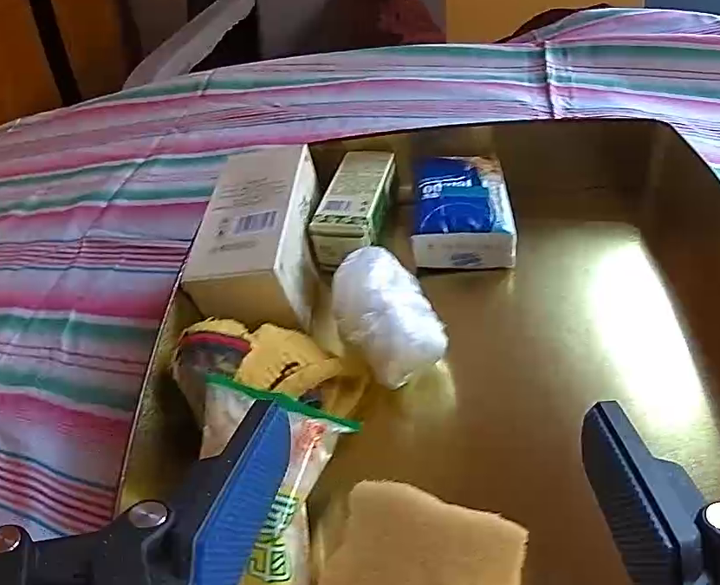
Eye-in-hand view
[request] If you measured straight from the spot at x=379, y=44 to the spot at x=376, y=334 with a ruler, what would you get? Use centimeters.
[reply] approx. 72.7 cm
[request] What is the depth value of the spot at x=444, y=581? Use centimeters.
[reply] approx. 14.5 cm
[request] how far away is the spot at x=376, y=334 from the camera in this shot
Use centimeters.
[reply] approx. 21.5 cm
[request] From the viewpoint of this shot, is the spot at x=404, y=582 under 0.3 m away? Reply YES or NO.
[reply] YES
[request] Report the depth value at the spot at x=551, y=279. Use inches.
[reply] approx. 10.7 in
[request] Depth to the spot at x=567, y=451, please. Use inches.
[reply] approx. 8.1 in
